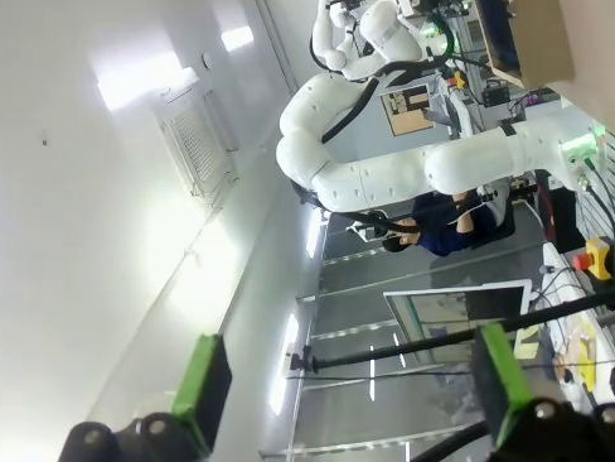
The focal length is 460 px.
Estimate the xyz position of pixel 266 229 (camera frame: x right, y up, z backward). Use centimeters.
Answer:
(-34.4, 1.5, -378.0)

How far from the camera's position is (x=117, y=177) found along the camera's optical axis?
2.224 meters

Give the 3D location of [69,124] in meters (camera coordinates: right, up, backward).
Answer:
(-1.161, 0.508, -1.954)

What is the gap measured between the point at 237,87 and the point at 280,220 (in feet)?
4.230

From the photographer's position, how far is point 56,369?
156.2 centimetres

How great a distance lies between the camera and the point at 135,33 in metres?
2.635

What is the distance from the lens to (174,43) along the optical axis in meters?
3.092

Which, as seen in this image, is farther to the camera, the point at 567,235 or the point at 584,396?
the point at 567,235

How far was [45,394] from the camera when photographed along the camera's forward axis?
1.473 m

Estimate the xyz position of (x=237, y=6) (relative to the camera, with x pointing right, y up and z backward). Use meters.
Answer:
(-0.791, 2.459, -4.533)

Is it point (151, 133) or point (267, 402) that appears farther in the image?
point (267, 402)

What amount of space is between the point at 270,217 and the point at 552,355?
2.920 m

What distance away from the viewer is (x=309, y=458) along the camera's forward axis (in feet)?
9.759

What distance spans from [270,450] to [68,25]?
9.532 feet

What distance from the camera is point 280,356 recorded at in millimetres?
3371

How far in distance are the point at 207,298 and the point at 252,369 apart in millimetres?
635

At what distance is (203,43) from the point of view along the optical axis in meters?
3.536

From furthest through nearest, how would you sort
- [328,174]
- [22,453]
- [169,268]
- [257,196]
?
[257,196], [169,268], [22,453], [328,174]

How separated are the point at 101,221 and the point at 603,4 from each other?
2.133m

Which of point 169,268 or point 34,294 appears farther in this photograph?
point 169,268

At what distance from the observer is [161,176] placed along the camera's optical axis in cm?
261.5

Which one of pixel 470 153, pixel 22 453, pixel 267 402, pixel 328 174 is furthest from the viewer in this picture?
pixel 267 402

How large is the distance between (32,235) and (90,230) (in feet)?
1.156
